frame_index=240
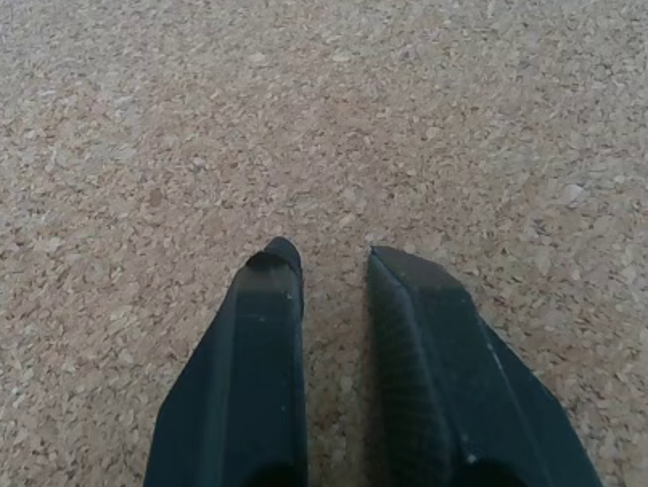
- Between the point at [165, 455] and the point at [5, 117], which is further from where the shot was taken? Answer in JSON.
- {"estimate": "point at [5, 117]"}
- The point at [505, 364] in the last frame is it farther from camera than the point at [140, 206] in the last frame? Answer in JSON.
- {"estimate": false}
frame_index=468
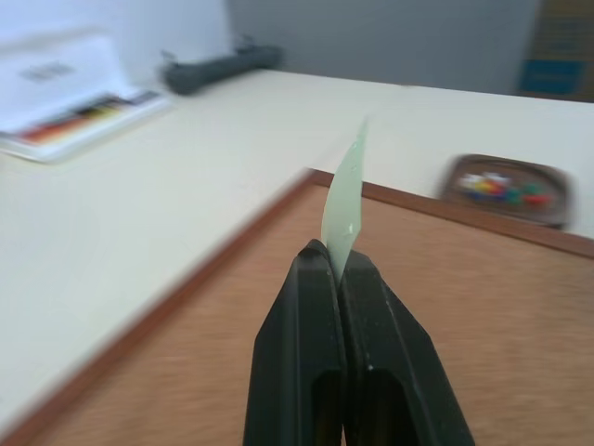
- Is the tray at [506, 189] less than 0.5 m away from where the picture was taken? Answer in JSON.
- {"estimate": true}
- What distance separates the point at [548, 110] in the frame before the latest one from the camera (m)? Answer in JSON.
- {"estimate_m": 0.125}
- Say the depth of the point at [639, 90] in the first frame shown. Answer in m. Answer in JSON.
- {"estimate_m": 0.127}
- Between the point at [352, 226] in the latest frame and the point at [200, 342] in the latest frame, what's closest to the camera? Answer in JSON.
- {"estimate": "point at [352, 226] in the latest frame"}
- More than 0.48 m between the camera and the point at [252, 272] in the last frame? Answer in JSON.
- {"estimate": false}
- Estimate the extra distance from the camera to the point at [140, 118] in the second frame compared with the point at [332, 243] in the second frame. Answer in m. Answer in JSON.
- {"estimate_m": 0.472}
